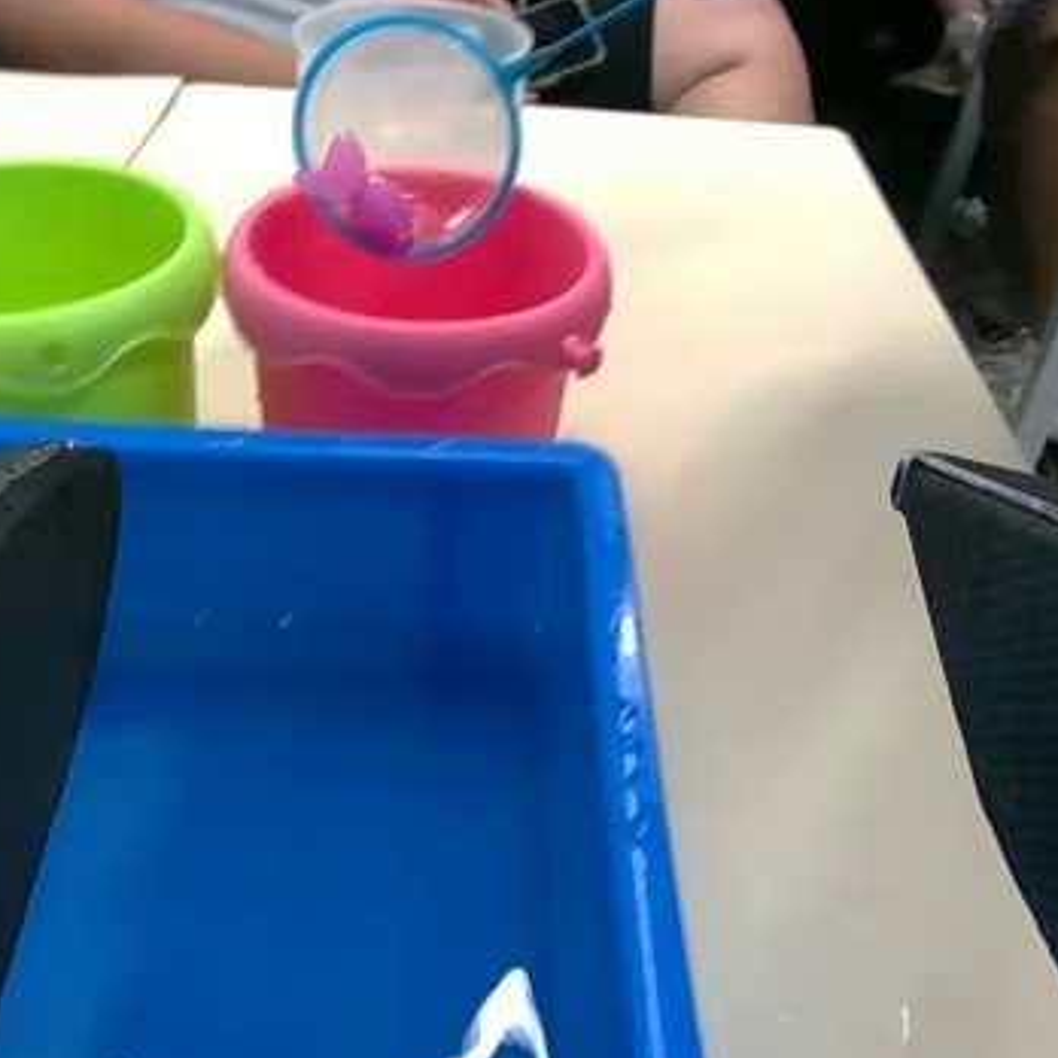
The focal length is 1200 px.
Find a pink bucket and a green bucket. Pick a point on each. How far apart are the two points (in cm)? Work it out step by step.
Pink bucket: at (469, 338), depth ≈ 31.6 cm
Green bucket: at (22, 284), depth ≈ 39.0 cm
Offset in the image plane ≈ 14.8 cm
Depth offset = 39.0 - 31.6 = 7.4 cm
Straight-line distance = sqrt(offset in the image plane^2 + depth offset^2) = sqrt(14.8^2 + 7.4^2) = 16.5 cm
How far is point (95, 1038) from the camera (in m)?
0.231
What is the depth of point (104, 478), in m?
0.096
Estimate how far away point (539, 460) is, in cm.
28.3
